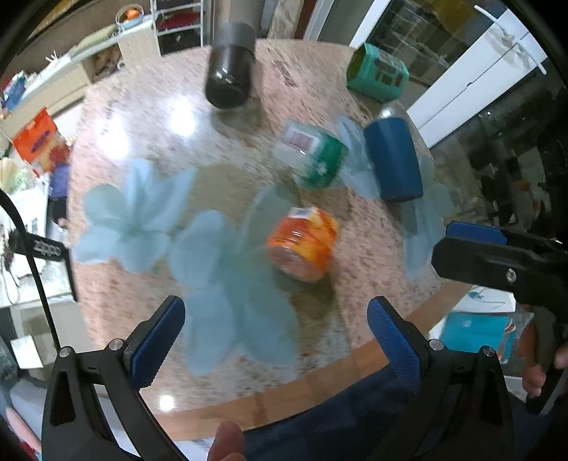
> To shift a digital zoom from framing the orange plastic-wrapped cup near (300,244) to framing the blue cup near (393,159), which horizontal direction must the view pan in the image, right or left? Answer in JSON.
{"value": "right"}
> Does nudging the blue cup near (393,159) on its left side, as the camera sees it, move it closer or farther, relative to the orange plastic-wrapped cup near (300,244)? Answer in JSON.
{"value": "farther"}
